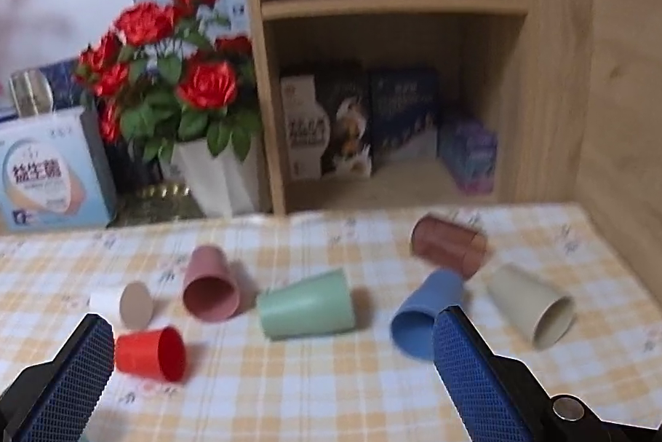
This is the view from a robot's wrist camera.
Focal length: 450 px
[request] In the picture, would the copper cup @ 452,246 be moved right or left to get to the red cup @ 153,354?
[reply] left
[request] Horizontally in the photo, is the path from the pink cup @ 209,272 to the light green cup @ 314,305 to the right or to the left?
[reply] right
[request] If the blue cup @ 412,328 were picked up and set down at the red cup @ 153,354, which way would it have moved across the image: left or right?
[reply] left
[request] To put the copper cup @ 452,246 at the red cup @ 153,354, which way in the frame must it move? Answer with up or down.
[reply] down
